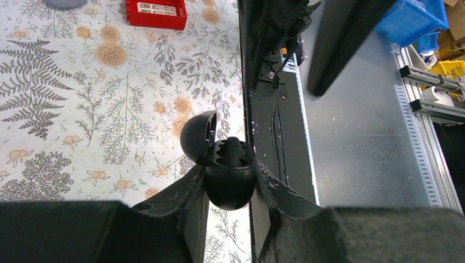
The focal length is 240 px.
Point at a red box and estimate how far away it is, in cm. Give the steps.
Pixel: (142, 19)
Endpoints: (127, 15), (186, 15)
Span in pixels = 186 - 127 = 59 px
Physical span ≈ 10.1 cm
Depth = focal length × physical span / span in pixels = 240 × 10.1 / 59 = 41.1 cm
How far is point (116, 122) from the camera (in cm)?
35.5
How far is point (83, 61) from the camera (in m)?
0.36
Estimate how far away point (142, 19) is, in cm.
41.0
